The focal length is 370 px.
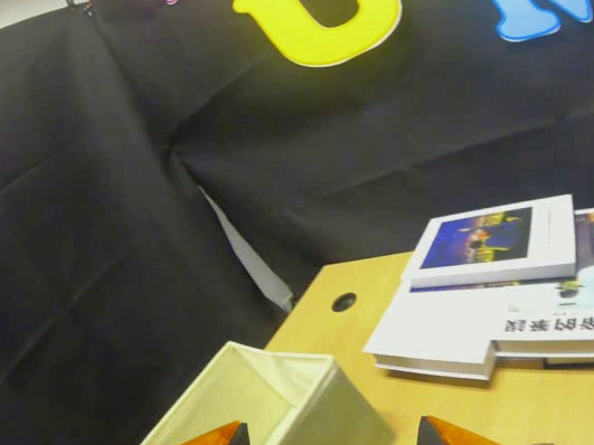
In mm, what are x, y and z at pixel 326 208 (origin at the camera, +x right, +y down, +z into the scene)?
(68, -39, 869)

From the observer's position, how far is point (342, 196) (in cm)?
82.0

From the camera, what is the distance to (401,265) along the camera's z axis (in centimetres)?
70.8

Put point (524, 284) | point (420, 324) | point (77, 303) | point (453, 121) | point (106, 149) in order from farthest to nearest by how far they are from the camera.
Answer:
point (106, 149)
point (77, 303)
point (453, 121)
point (420, 324)
point (524, 284)

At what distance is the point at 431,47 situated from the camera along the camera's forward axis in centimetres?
53.6

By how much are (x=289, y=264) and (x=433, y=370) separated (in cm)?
73.0

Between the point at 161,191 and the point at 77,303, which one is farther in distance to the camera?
the point at 161,191

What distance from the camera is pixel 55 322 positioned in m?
0.759

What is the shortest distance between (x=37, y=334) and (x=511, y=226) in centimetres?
103.0

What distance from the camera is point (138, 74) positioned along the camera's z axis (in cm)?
96.8

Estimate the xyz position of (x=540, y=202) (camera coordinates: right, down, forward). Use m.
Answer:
(0.340, -0.046, 0.439)

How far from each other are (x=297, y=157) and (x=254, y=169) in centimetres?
14.4

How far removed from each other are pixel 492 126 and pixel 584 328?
42.9cm

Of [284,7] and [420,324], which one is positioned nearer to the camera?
[420,324]

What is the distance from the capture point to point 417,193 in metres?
0.707

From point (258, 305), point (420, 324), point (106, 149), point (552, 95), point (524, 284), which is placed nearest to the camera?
point (524, 284)

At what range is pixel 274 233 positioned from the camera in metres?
1.020

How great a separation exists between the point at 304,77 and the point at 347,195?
12.21 inches

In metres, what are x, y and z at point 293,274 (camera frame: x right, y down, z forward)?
(-0.011, 0.176, 1.080)

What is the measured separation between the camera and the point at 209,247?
3.602 feet

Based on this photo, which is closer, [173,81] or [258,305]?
[173,81]

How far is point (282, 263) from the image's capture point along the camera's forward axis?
3.555 feet

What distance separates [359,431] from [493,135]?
0.562 metres
